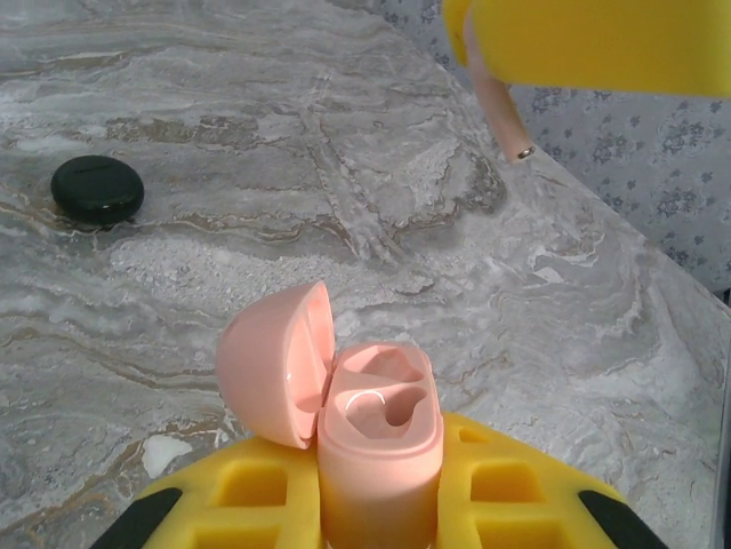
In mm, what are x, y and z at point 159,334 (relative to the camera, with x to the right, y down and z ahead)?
(-118, 33, 248)

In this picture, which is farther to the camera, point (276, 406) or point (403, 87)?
point (403, 87)

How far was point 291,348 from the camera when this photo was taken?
70 mm

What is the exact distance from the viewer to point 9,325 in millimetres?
220

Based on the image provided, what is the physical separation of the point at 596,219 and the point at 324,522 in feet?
1.884

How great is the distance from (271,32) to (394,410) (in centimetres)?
53.4

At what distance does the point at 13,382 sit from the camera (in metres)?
0.206

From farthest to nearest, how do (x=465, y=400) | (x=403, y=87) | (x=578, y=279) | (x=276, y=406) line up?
(x=403, y=87) > (x=578, y=279) > (x=465, y=400) > (x=276, y=406)

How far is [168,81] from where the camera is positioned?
1.253 feet

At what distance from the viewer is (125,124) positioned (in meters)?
0.332

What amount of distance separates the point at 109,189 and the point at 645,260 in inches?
22.19

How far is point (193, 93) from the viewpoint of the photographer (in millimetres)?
386

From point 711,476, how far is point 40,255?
503 mm

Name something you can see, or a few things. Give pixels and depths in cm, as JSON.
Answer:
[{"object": "black round disc", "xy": [97, 189], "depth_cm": 26.6}, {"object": "pale pink charging case", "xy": [377, 442], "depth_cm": 6.5}]

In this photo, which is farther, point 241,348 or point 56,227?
point 56,227

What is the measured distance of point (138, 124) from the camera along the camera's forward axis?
1.108 feet

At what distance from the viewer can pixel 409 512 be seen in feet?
0.214

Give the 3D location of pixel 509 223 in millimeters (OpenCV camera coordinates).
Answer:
(144, -53, 464)
